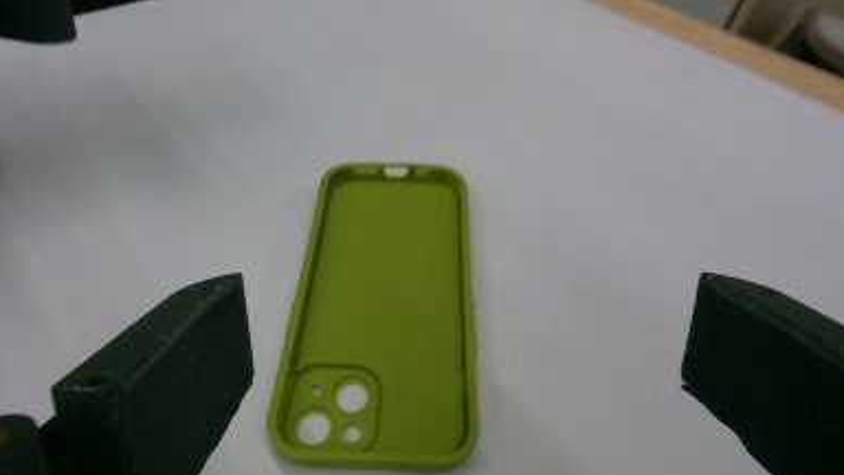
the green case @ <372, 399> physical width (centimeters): 7.8
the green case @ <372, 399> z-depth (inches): 7.4
